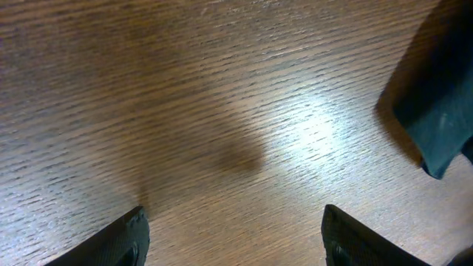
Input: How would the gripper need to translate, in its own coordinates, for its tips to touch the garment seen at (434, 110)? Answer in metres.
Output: The garment is 0.095 m right, 0.032 m up and 0.037 m forward.
